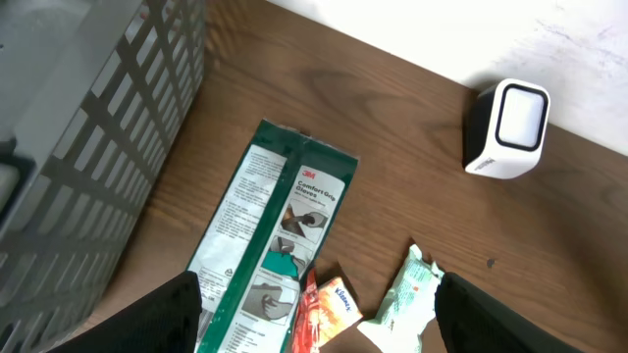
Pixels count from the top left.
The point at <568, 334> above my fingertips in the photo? no
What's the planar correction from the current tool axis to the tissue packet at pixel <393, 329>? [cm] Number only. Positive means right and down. 8.9, 24.4
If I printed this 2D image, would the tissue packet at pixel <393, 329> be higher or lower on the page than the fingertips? lower
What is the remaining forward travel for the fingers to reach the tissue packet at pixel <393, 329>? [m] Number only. 0.177
